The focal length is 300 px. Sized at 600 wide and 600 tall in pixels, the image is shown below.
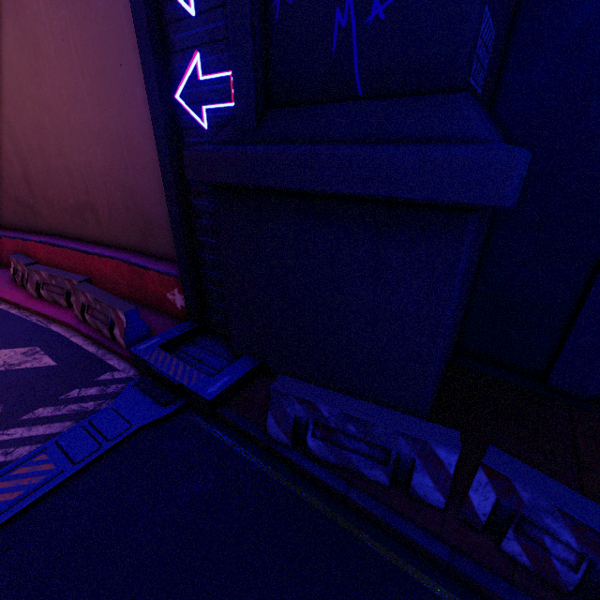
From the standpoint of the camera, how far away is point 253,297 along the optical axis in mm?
5355

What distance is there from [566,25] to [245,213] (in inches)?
201

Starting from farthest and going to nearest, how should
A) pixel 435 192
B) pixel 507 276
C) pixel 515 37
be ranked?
pixel 507 276, pixel 515 37, pixel 435 192

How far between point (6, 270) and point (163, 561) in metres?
12.6

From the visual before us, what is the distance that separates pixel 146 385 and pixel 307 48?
231 inches

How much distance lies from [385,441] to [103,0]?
31.0 ft

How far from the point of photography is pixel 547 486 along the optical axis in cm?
305

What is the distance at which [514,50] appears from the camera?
14.5 feet

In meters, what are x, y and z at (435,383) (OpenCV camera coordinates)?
(1.93, 1.19, 4.27)

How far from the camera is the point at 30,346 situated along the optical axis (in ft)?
22.9

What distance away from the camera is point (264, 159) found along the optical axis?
383 centimetres

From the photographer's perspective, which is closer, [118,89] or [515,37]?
[515,37]

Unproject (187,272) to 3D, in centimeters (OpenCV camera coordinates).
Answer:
(-243, -60, 652)

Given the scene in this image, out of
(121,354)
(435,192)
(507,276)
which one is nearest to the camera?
(435,192)

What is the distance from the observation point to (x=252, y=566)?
331 cm

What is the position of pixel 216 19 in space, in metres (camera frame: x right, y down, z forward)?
(-1.18, -3.95, 4.22)

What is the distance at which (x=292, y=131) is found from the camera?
391 centimetres

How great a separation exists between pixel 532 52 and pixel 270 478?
7.16 meters

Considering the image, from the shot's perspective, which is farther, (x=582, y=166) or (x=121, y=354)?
(x=121, y=354)

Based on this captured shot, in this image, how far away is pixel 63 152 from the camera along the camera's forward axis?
27.9 ft

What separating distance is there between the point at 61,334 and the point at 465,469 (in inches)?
353

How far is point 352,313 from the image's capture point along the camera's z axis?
425cm
